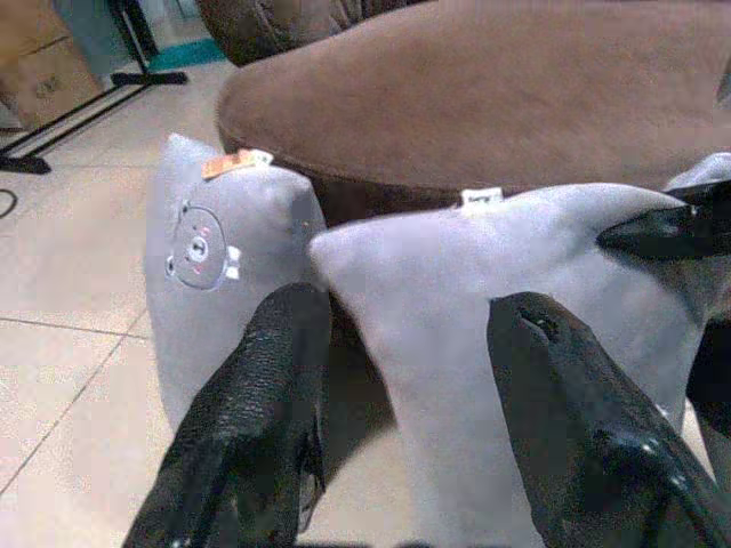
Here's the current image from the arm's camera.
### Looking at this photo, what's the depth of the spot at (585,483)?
64 millimetres

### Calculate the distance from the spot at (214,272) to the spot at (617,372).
378 millimetres

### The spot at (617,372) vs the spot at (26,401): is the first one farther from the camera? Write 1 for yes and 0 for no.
0

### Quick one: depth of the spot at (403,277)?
330 millimetres

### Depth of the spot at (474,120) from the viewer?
382 millimetres

